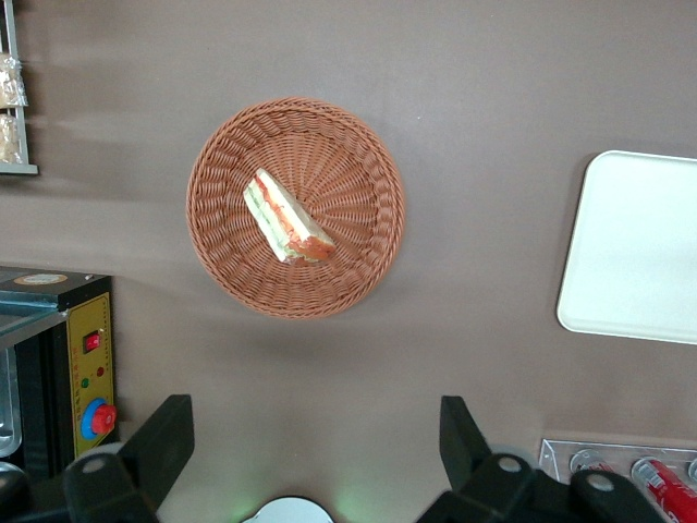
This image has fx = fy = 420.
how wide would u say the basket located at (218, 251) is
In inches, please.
~11.5 in
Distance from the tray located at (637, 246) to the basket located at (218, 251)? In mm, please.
~604 mm
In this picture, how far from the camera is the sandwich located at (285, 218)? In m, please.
~0.521 m
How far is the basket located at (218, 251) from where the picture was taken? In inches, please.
~23.7 in
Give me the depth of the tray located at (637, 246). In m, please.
~0.607 m
